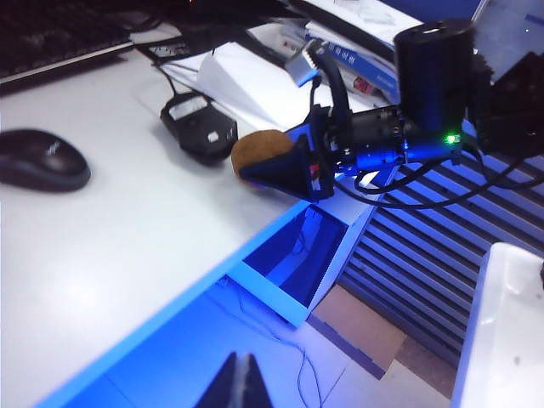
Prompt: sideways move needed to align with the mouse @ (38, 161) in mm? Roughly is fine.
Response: Left 203 mm

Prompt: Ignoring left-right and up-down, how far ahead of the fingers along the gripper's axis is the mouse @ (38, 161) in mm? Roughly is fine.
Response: About 248 mm

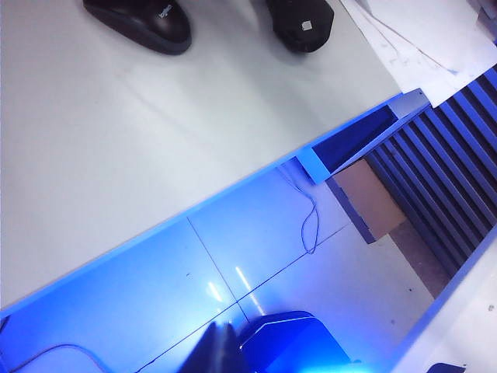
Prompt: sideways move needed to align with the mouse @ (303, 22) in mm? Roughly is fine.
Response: Right 60 mm

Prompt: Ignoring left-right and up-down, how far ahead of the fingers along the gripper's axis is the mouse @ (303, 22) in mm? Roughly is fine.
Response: About 374 mm

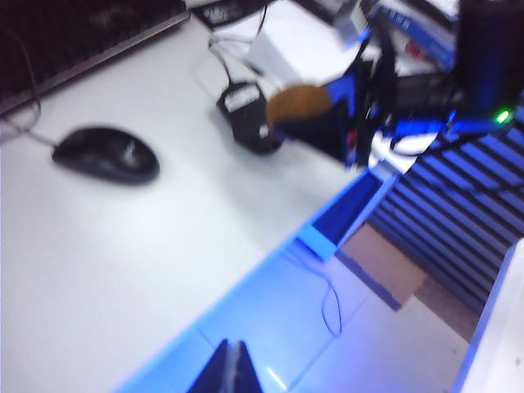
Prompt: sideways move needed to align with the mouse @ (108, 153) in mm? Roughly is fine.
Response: Left 160 mm

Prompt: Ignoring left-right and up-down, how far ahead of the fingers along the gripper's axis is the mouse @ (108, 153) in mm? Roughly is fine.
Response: About 294 mm

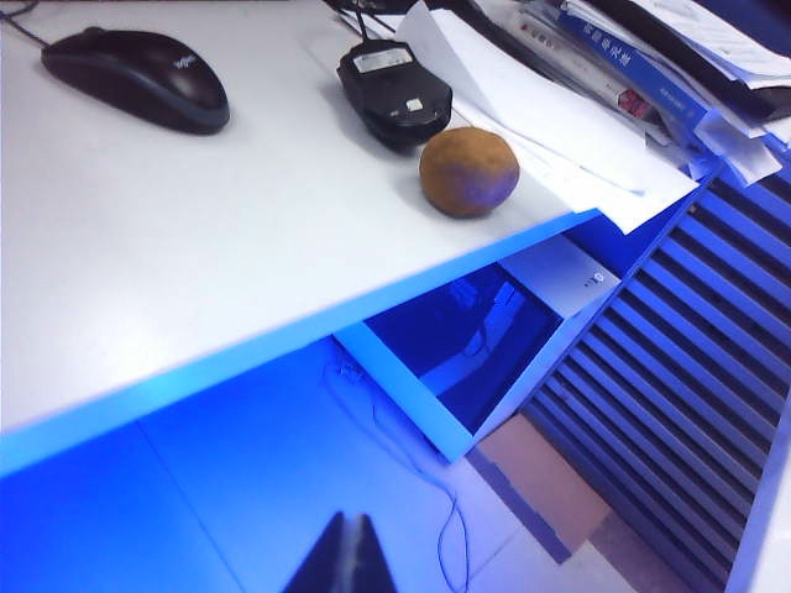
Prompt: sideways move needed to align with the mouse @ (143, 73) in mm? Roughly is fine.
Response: Left 143 mm

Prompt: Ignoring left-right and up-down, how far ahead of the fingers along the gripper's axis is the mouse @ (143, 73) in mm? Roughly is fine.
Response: About 278 mm

